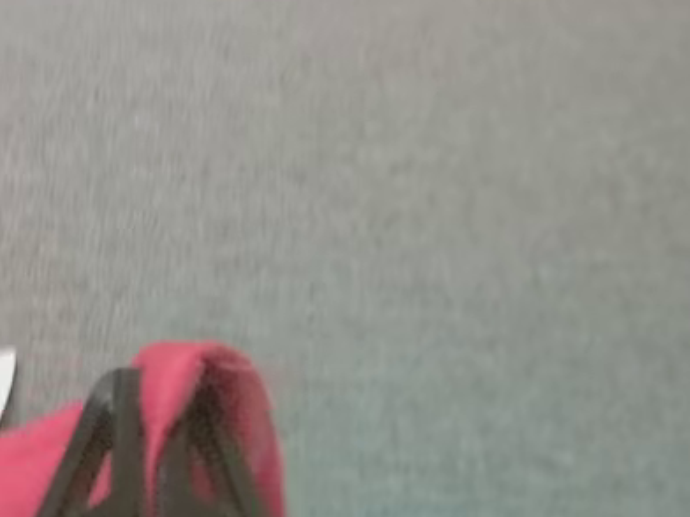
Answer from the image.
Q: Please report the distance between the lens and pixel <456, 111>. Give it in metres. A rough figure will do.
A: That's 0.21 metres.
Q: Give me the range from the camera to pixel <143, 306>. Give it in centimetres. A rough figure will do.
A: It's roughly 16 centimetres from the lens.
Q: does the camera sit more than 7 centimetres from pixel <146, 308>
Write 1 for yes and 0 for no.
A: 1
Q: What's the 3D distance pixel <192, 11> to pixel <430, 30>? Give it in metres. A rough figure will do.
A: 0.06 metres
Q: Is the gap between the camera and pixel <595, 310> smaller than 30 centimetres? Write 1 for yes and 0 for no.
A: 1
